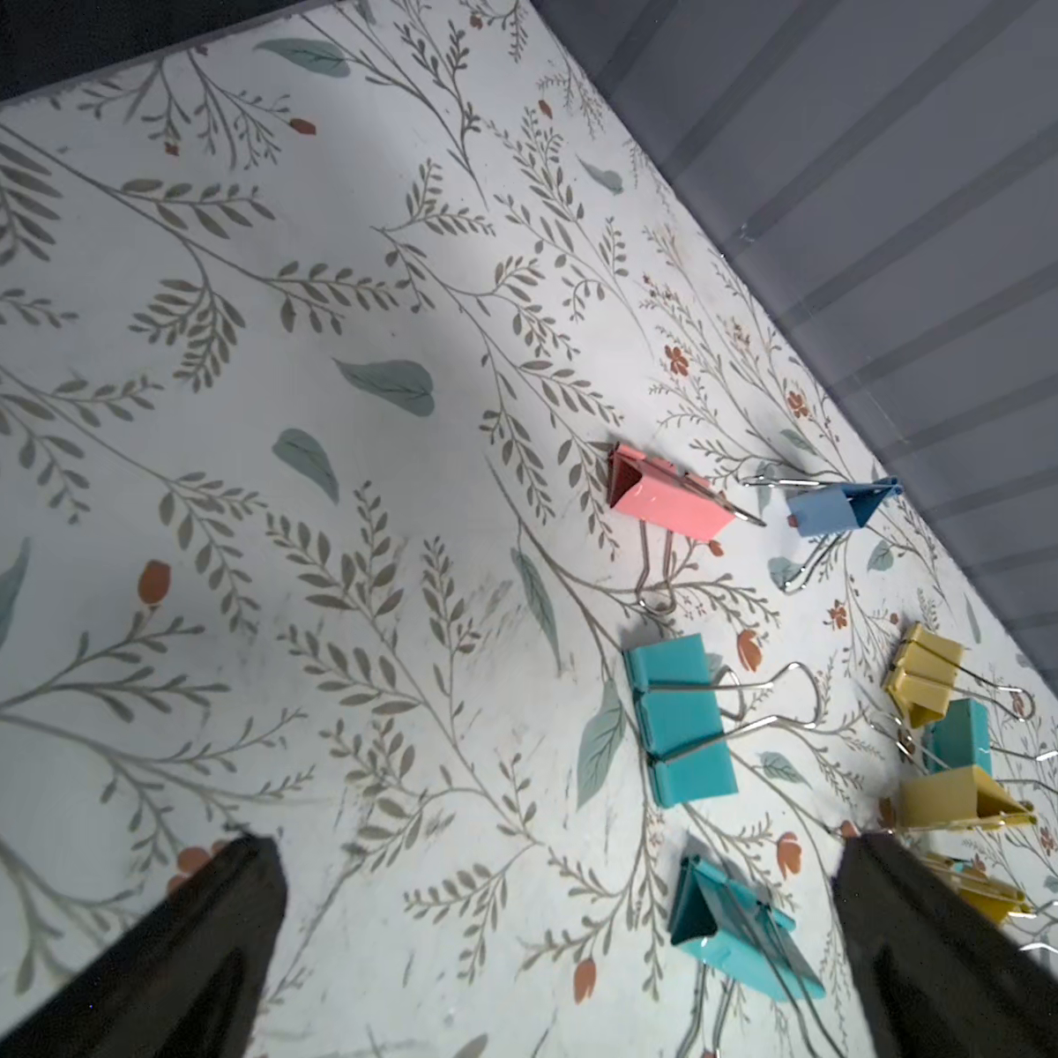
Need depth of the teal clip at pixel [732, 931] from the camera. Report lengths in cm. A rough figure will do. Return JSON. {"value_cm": 18}
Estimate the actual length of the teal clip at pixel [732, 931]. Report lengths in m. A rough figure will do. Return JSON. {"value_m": 0.06}
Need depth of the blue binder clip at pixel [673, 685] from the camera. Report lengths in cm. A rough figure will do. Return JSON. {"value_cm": 20}
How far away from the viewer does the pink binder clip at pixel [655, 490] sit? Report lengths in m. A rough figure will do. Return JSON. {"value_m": 0.22}
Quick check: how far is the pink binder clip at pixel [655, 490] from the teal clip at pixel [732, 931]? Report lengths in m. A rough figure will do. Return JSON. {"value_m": 0.14}
